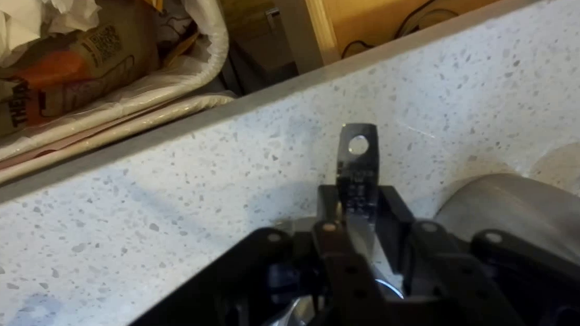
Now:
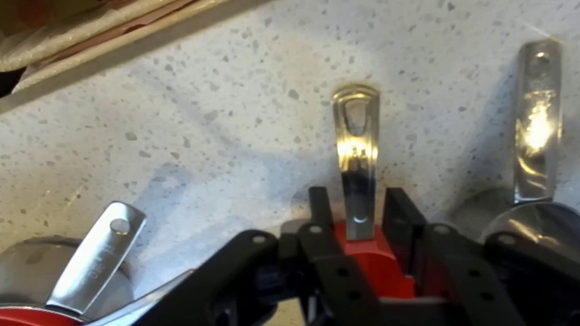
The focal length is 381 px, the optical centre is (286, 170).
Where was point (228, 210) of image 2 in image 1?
out of view
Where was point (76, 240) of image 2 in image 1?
out of view
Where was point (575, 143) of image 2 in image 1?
hidden
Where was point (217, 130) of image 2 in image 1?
[85, 260]
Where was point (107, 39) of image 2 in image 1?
[17, 162]
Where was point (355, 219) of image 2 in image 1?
out of view
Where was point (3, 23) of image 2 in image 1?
out of view
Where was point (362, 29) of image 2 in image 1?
[206, 175]
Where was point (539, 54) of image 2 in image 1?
hidden
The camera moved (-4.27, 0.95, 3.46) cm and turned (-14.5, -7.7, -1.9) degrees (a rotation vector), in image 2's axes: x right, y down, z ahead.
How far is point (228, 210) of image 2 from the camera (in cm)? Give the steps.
Same point in image 1: out of view, so can't triangulate
Depth ≈ 20.1 cm
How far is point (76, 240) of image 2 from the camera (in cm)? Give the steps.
Same point in image 1: out of view, so can't triangulate
Depth ≈ 20.6 cm
